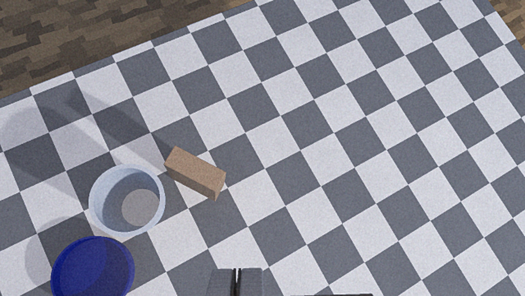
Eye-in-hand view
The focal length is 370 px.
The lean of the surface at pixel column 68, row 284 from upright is 90 deg.
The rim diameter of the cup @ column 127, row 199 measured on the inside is 2.7 inches.
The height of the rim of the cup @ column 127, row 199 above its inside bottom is 3.1 inches.
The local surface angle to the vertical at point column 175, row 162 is 90 deg.
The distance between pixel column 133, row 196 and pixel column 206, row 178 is 5.0 inches.
